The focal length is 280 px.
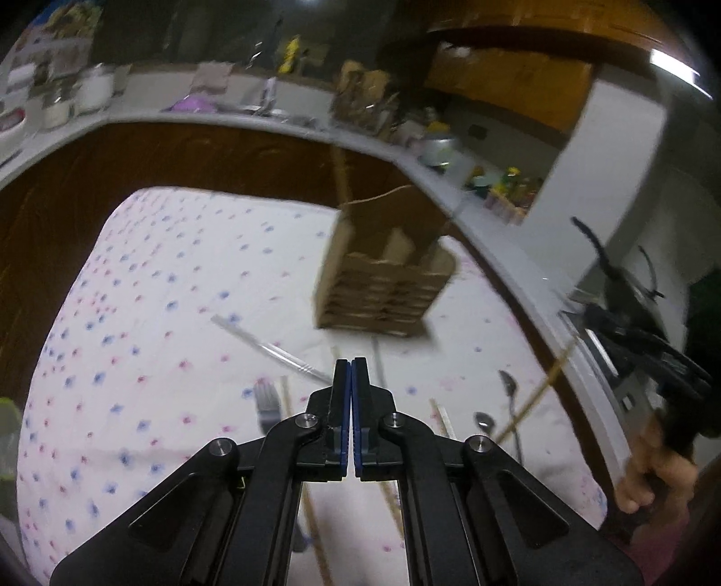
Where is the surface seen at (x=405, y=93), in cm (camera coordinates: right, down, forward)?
(40.8, -140.1, 152.3)

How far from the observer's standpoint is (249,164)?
1.096 metres

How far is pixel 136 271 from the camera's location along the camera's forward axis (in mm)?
302

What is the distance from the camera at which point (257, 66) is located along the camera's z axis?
3.736 ft

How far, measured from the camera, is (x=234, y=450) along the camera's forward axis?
66 millimetres

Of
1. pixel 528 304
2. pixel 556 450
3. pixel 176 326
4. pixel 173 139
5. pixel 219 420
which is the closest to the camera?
pixel 219 420

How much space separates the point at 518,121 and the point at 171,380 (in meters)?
1.663

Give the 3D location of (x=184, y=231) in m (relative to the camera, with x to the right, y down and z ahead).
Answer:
(-0.267, -0.107, 0.393)

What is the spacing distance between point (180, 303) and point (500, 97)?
1.385 meters

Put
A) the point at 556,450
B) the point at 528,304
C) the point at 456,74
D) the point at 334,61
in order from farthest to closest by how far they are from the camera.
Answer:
1. the point at 334,61
2. the point at 456,74
3. the point at 528,304
4. the point at 556,450

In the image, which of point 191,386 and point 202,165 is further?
point 202,165

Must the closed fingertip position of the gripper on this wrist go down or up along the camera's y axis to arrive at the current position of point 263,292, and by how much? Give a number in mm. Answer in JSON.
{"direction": "up", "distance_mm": 40}

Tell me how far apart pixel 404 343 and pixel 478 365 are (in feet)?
0.441

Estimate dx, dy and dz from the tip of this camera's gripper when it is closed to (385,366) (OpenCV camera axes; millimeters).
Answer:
(49, 53, 210)

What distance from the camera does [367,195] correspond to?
1.333m

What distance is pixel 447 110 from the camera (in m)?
1.624

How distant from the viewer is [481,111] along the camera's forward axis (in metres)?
1.315

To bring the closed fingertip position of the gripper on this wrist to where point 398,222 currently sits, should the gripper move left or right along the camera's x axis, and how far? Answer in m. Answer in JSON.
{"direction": "right", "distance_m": 0.064}

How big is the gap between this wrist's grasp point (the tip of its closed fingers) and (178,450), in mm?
187

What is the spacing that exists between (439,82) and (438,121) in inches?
13.35

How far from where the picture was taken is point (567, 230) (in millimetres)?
698

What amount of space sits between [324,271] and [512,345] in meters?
0.393

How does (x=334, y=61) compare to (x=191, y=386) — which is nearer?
(x=191, y=386)

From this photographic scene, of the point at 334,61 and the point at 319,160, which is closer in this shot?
the point at 319,160

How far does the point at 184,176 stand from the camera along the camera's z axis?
1.043 m

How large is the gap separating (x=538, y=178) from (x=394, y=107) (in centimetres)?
89.8

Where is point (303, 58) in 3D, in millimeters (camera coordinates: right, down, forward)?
(-255, -1403, 1178)
